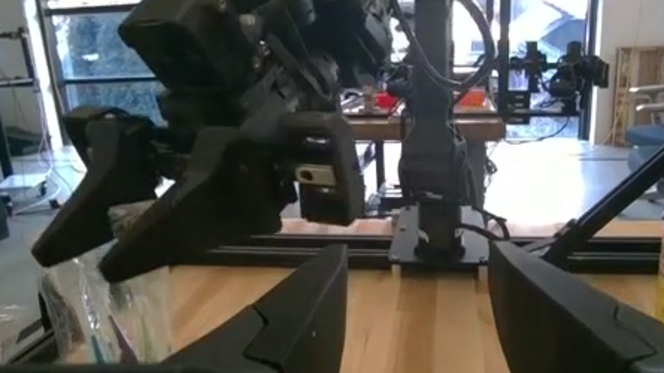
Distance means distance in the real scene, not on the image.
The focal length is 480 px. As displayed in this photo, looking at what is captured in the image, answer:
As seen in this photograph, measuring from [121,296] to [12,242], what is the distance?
3.645m

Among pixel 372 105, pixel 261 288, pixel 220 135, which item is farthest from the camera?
pixel 372 105

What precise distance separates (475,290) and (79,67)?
5.615 meters

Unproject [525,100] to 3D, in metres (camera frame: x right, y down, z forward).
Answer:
(0.843, -0.373, 2.017)

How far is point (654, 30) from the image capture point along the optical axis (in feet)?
13.367

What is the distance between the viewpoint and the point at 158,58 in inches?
10.13

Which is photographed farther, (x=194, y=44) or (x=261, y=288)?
(x=261, y=288)

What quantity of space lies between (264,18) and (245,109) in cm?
6.2

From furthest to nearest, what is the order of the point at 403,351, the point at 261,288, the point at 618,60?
the point at 618,60
the point at 261,288
the point at 403,351

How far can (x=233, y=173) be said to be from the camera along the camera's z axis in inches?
9.17

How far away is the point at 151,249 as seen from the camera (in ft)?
0.699

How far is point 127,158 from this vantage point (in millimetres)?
263

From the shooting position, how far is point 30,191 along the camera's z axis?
4162 millimetres

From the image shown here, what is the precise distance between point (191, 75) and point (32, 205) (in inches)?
171.78

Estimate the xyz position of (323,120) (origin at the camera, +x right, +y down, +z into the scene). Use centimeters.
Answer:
(-0.3, -2.9, 21.5)

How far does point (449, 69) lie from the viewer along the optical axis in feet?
1.797

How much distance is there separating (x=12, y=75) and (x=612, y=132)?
5399mm

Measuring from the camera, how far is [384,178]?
2995mm

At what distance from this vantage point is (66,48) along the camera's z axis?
5212 millimetres

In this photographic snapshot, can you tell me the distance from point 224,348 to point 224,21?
0.680 ft

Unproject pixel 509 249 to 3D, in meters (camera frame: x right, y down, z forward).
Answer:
(0.037, 0.013, 0.099)

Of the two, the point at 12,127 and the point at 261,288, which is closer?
the point at 261,288
